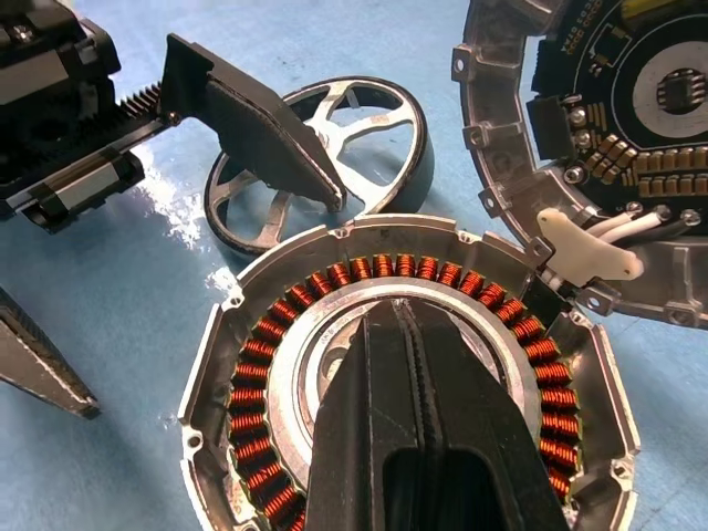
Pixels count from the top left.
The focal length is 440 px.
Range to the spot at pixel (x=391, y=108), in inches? 6.7 inches
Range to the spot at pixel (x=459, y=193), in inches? 6.9 inches
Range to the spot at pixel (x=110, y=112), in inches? 5.5 inches
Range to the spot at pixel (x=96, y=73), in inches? 4.8 inches
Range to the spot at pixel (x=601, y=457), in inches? 3.4 inches
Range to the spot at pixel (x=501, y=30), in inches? 3.7 inches
